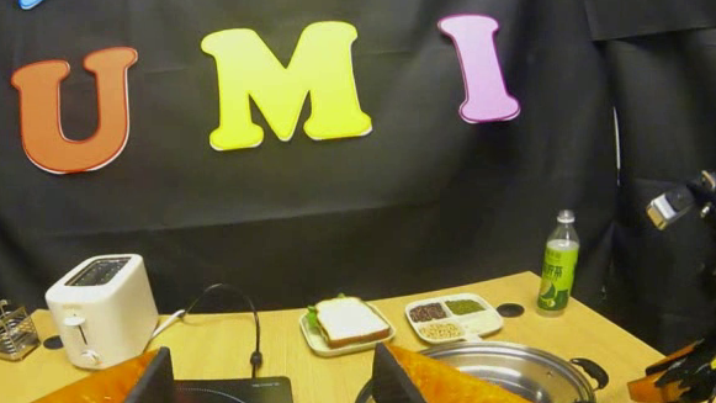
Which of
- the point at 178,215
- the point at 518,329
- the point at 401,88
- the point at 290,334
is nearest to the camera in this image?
the point at 518,329

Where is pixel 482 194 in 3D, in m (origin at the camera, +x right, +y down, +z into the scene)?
(0.290, -0.017, 0.881)

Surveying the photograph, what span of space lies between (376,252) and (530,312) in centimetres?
36.4

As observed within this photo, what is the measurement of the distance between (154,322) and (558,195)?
93.1 cm

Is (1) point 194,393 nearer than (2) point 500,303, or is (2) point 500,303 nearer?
(1) point 194,393

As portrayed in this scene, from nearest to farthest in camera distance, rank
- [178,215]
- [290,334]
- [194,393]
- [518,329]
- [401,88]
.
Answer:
1. [194,393]
2. [518,329]
3. [290,334]
4. [178,215]
5. [401,88]

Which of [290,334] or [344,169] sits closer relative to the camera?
[290,334]

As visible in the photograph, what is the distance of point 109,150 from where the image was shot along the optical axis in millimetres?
664

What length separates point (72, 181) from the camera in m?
0.642

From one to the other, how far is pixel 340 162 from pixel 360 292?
326 millimetres

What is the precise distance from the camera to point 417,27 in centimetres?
80.3

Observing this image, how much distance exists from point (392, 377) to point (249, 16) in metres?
0.820

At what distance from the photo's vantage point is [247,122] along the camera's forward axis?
0.752 metres

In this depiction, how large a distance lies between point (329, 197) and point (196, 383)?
494mm

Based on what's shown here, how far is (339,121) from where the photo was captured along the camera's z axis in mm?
799

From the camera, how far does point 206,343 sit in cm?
58.2

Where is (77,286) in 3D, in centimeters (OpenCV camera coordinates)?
(-39.4, 14.7, 44.7)

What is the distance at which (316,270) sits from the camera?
81.4 centimetres

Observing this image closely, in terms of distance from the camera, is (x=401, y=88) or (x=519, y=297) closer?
(x=519, y=297)

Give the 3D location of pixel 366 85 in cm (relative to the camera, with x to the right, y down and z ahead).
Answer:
(2.5, -27.6, 80.2)

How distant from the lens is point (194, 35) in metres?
0.696

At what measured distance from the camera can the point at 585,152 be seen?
85.8cm

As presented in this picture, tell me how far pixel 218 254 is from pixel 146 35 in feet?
1.804
